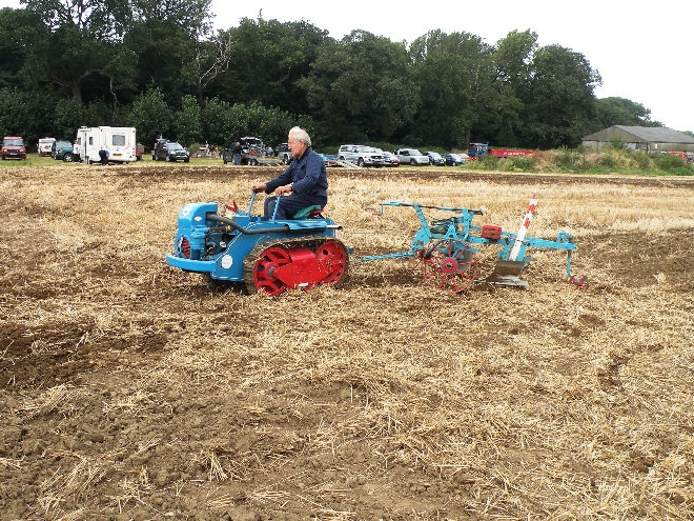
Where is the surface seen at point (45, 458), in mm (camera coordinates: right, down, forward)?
(-1798, 1180, 4051)

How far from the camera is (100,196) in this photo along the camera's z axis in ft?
63.2

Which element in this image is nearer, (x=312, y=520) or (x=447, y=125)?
(x=312, y=520)

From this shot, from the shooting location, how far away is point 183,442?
4.31 meters

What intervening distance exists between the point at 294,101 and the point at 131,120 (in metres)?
20.9

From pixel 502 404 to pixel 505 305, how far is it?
3.15 m

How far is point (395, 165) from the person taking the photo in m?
48.7

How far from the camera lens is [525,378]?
562 cm

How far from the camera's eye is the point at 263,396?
506 cm

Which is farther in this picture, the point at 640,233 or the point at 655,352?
the point at 640,233

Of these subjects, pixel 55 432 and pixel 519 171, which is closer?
pixel 55 432

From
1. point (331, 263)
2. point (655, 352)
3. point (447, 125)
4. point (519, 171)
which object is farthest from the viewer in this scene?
point (447, 125)

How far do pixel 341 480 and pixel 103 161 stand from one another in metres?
35.3

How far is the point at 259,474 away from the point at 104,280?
222 inches

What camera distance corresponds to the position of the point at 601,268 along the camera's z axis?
10754 millimetres

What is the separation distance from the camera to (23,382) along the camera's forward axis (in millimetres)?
5207

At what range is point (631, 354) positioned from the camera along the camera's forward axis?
20.9 feet

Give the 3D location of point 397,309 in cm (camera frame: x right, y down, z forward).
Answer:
(57, 55, 772)

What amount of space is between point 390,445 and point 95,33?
63620 mm

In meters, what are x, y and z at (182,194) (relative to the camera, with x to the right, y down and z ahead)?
(-4.76, -1.91, 19.84)

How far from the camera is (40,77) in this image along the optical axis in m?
60.1

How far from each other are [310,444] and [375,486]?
606 mm

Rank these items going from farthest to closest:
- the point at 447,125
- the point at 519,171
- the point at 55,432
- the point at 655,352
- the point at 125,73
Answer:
the point at 447,125, the point at 125,73, the point at 519,171, the point at 655,352, the point at 55,432
